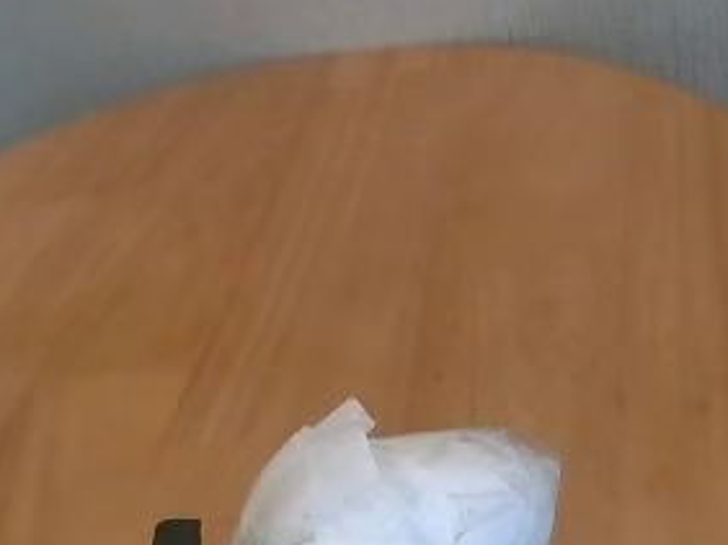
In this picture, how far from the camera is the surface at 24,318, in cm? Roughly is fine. 44 centimeters
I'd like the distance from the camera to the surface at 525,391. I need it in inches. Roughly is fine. 12 inches
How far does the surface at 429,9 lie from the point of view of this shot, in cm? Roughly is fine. 51 centimeters
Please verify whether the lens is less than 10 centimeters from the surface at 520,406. no
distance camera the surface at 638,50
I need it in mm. 482 millimeters
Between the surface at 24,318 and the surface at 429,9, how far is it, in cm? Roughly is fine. 25 centimeters
